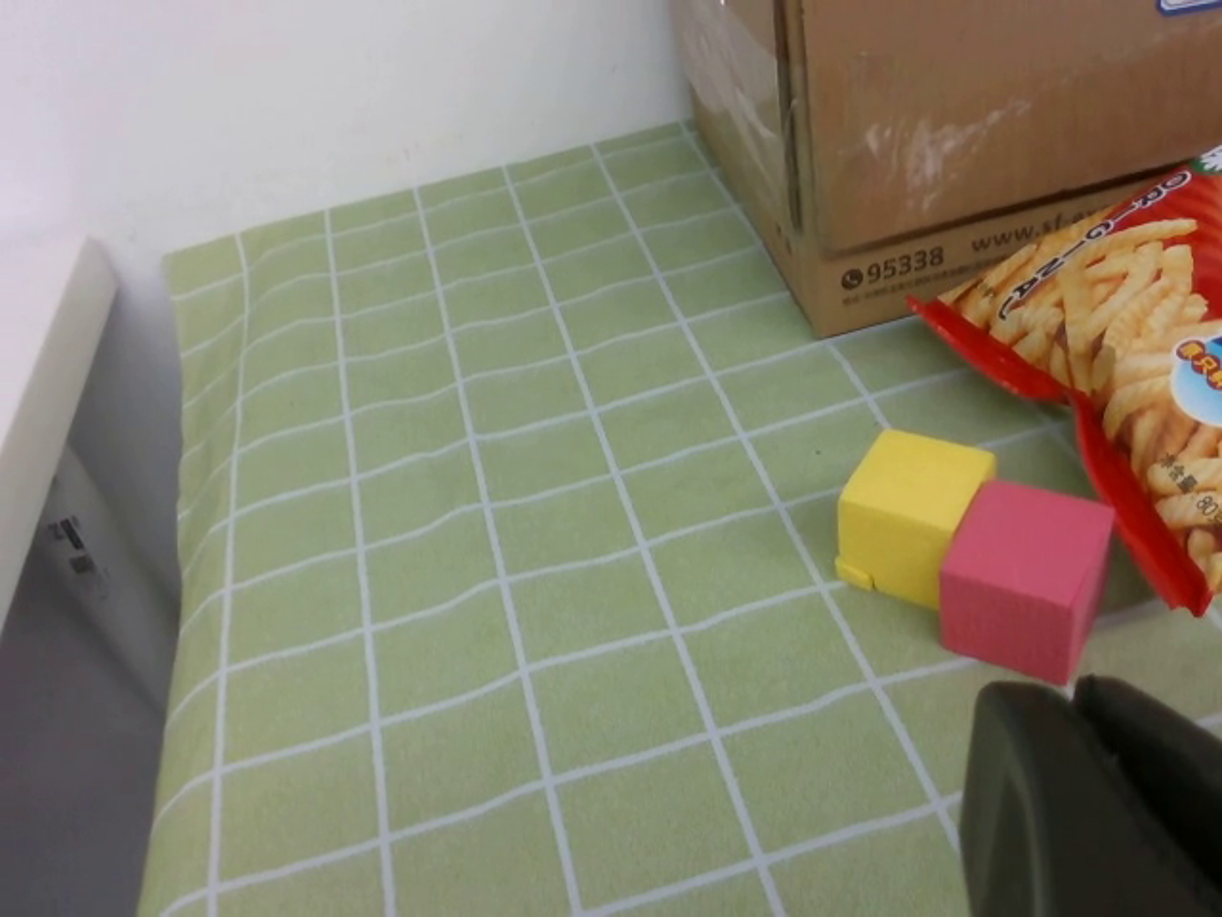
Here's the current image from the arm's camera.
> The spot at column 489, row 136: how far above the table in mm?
It's 17 mm up.
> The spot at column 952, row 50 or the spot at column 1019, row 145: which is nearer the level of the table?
It's the spot at column 1019, row 145.
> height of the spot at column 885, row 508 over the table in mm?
Its height is 35 mm.
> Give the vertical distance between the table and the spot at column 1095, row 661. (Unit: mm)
It's 0 mm up.
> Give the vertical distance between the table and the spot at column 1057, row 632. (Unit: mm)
It's 22 mm up.
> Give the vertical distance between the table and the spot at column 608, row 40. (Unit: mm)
Its height is 50 mm.
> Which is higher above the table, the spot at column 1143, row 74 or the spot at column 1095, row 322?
It's the spot at column 1143, row 74.
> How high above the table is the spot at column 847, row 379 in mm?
Its height is 0 mm.
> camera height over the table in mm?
It's 272 mm up.
